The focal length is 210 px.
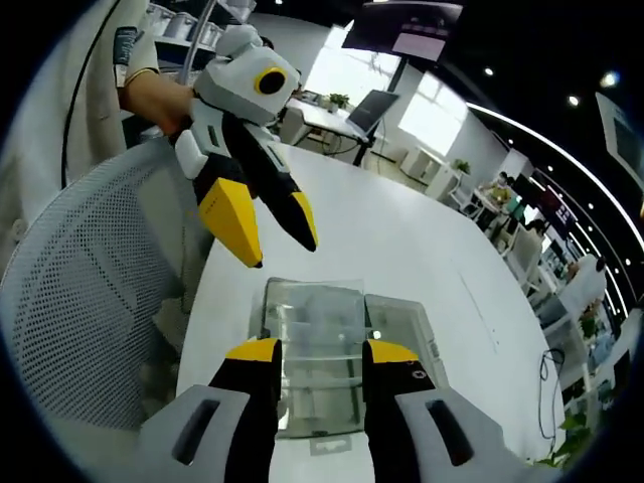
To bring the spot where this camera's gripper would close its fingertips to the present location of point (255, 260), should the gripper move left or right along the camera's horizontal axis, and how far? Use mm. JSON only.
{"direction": "left", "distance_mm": 37}

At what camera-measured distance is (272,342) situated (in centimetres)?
9.9

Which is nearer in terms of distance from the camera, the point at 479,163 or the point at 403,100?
the point at 403,100

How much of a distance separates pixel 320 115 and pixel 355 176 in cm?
48.9

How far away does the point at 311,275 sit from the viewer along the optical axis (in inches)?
11.91

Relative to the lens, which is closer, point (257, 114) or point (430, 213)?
point (257, 114)

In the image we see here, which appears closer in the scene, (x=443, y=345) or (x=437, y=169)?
(x=443, y=345)

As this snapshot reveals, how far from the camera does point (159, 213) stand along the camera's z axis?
0.634 ft

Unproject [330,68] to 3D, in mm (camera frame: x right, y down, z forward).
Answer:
(161, -3638, 3265)

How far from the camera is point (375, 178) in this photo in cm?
75.8

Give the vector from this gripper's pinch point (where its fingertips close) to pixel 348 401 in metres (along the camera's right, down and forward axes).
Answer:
(0.024, 0.107, 0.057)

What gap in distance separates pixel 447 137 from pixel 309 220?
18.723 feet

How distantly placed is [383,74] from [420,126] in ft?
4.857

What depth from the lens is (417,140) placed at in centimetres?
423.5

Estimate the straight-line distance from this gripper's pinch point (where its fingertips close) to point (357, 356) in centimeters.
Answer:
12.7

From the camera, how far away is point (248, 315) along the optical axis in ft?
0.729

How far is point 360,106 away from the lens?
880 mm

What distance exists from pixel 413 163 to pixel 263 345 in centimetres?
471.6

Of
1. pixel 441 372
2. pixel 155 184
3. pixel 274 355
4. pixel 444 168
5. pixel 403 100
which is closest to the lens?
pixel 274 355

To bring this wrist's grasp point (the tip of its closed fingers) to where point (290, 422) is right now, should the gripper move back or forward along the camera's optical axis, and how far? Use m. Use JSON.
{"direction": "forward", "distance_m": 0.024}

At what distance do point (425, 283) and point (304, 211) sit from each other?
336 mm

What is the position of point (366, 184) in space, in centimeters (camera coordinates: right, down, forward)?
(14.4, -19.8, 66.4)

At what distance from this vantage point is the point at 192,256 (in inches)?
10.19

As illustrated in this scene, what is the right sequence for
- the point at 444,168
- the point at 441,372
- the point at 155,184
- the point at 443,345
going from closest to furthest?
the point at 155,184 < the point at 441,372 < the point at 443,345 < the point at 444,168

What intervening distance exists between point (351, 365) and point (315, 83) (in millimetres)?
4775

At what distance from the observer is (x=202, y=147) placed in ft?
0.308

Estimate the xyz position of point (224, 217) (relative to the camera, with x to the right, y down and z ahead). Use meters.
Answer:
(-0.048, -0.014, 0.096)
